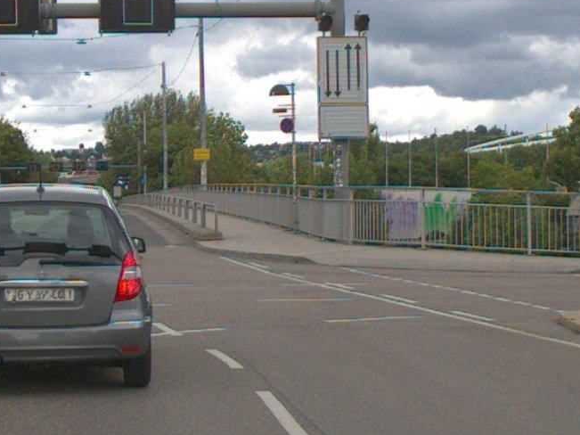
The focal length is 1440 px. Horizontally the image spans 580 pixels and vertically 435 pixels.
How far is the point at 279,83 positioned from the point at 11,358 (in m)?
30.3

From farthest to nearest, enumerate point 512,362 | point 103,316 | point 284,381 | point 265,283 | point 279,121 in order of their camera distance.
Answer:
point 279,121
point 265,283
point 512,362
point 284,381
point 103,316

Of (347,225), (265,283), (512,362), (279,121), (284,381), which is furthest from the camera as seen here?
(279,121)

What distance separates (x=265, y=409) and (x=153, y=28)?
25.3 meters

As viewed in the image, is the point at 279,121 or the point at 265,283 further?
the point at 279,121

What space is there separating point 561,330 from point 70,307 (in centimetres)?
746

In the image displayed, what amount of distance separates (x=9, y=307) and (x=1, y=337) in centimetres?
22

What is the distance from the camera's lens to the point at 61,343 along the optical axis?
1041 centimetres

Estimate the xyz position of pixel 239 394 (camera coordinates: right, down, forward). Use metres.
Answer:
(-0.39, 1.29, 11.07)

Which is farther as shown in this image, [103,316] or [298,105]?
[298,105]

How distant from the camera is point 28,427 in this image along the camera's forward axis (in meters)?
9.71

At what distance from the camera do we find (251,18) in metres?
35.5

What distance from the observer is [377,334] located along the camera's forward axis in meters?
15.6

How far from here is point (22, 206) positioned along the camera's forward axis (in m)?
10.6

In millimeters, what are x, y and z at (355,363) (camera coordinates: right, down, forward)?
(579, 1249, 12974)

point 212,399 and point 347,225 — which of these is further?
point 347,225

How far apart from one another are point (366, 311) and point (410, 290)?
402 centimetres

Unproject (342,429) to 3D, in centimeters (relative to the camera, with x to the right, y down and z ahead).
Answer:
(34, 132, 943)

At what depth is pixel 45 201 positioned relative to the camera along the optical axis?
10.6 m

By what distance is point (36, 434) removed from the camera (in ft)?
30.0

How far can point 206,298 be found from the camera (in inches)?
820

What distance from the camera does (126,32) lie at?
1394 inches

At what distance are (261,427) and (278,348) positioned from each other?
187 inches
